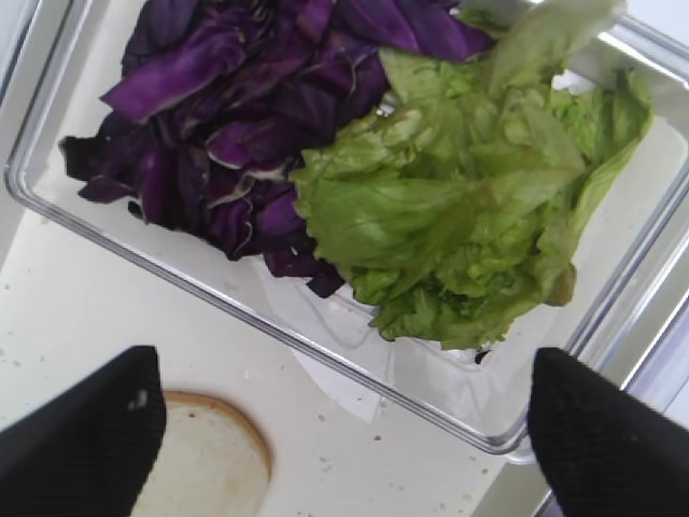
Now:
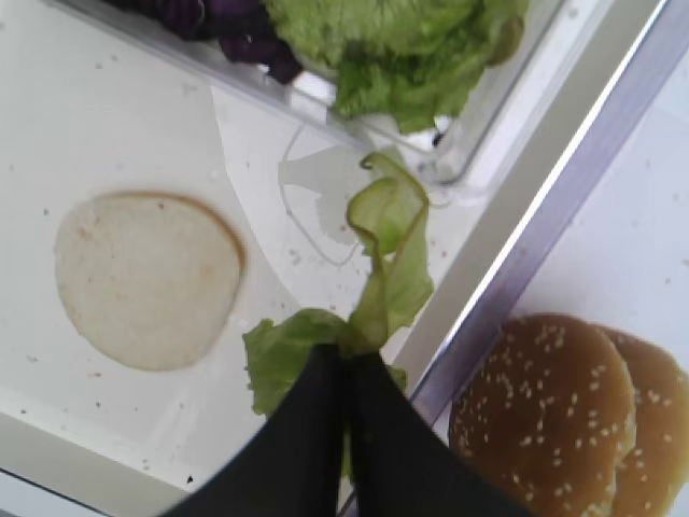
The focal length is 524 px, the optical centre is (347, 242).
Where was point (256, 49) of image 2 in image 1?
[300, 265]
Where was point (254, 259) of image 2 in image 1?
[283, 465]
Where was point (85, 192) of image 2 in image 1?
hidden
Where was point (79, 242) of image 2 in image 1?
hidden
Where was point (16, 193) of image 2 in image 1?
[43, 386]
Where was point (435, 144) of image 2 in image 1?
[478, 358]
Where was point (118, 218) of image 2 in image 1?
hidden
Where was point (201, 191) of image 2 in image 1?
[232, 392]
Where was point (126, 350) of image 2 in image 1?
out of view
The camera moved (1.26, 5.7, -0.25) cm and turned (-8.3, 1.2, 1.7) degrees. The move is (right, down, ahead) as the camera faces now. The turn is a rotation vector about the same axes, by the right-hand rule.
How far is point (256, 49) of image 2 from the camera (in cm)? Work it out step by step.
In image 1: (300, 265)
Lens distortion: small
Corrected for the turn = (300, 265) rotated by (8.3, -1.2, -1.7) degrees = (288, 190)
Shift in y = 190 − 49 = 141 px
Pixels from centre = 190 − 242 = -52 px
Depth = (focal length × move down − pixels from centre × move ahead) ÷ shift = (524 × 5.7 − (-52) × (-0.25)) ÷ 141 = (2986.8 − 13) ÷ 141 = 2973.8 ÷ 141 = 21.1 cm
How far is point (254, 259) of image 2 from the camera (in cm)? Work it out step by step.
In image 1: (283, 465)
Lens distortion: small
Corrected for the turn = (283, 465) rotated by (8.3, -1.2, -1.7) degrees = (280, 382)
Shift in y = 382 − 259 = 123 px
Pixels from centre = 382 − 242 = 140 px
Depth = (focal length × move down − pixels from centre × move ahead) ÷ shift = (524 × 5.7 − 140 × (-0.25)) ÷ 123 = (2986.8 − (-35)) ÷ 123 = 3021.8 ÷ 123 = 24.6 cm
